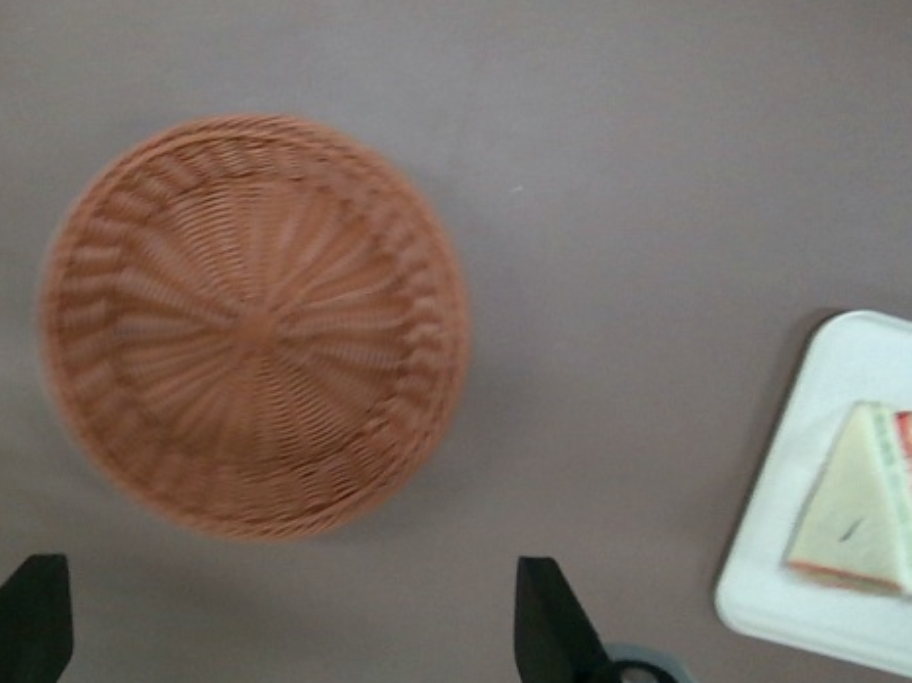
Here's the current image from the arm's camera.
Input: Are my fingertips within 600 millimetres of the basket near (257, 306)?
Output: Yes
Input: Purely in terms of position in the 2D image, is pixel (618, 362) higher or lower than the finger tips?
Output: Higher
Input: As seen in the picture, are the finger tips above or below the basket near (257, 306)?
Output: Below
